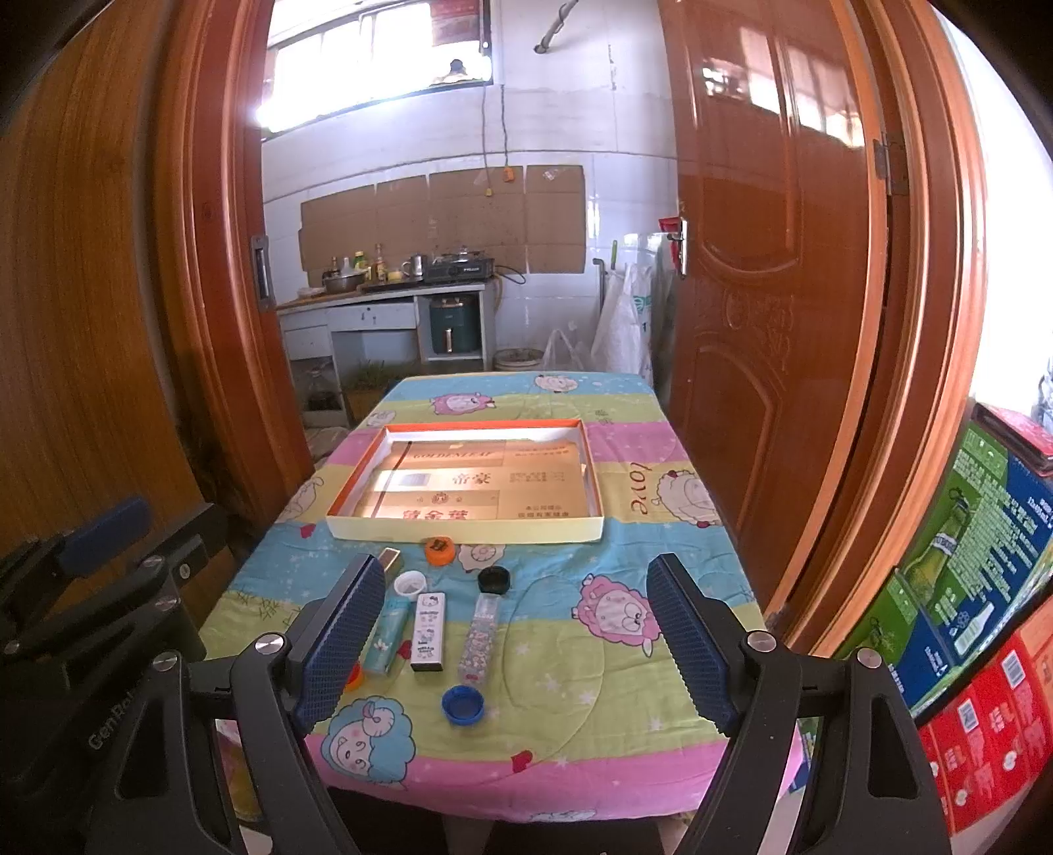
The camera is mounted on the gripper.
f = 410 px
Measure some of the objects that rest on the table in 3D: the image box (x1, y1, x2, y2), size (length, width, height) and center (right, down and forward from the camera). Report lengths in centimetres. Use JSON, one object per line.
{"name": "clear plastic tube", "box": [457, 593, 501, 687], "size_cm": [8.1, 2.1, 1.8], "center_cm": [-3.4, 16.9, 29.3]}

